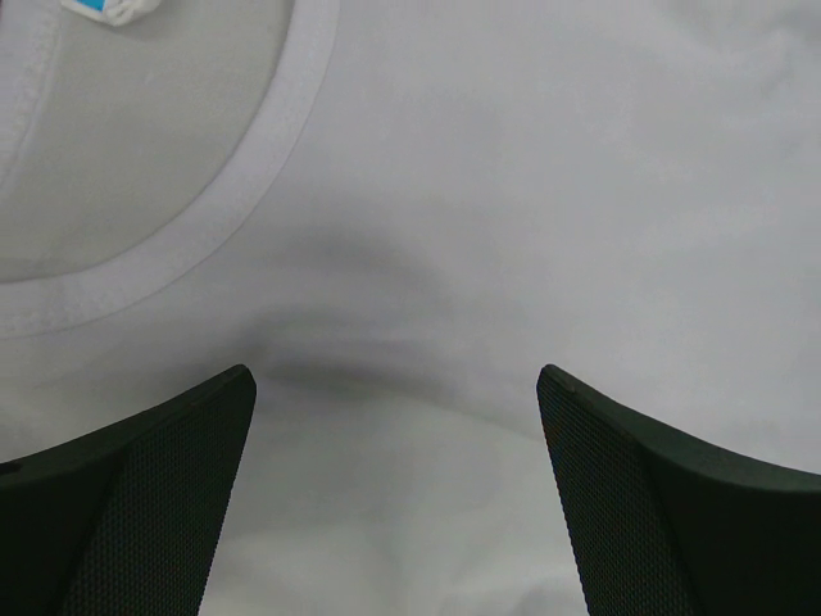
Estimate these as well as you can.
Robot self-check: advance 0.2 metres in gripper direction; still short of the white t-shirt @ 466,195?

No.

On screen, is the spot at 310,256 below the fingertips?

No.

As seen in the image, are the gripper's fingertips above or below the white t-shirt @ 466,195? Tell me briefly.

The gripper's fingertips appear below the white t-shirt @ 466,195 in the image.

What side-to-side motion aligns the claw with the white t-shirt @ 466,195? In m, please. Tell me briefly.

The side-to-side move that centers the gripper on the white t-shirt @ 466,195 is 0.025 metres right.

